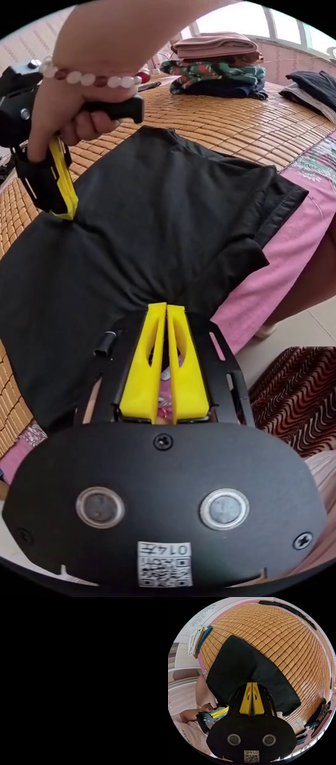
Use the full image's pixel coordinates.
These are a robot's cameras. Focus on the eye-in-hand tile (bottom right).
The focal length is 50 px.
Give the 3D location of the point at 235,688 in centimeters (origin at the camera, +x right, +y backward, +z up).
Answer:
(-8.3, -24.4, -2.9)

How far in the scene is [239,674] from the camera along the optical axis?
22.8 cm

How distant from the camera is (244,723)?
41 mm

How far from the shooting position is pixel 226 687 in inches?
10.34

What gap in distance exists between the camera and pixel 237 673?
0.753 feet

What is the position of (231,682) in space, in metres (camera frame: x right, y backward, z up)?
(-0.106, -0.247, 0.001)

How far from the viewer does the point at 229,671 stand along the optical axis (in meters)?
0.24

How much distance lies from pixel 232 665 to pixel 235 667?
22 millimetres

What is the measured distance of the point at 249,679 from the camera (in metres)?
0.22

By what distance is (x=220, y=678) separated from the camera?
0.25 m

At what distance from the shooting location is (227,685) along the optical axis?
0.26m

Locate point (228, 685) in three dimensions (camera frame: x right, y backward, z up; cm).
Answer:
(-13.2, -25.7, -1.6)

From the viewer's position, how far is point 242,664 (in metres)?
0.21

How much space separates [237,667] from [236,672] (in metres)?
0.03
